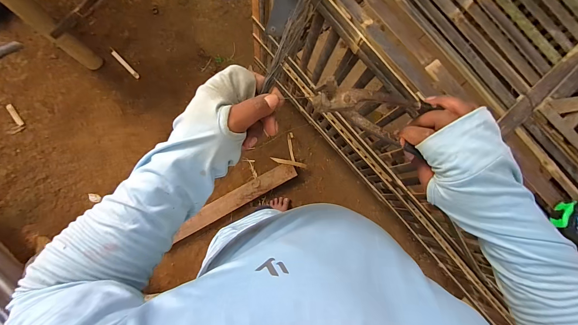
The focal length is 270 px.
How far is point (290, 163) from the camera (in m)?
1.34
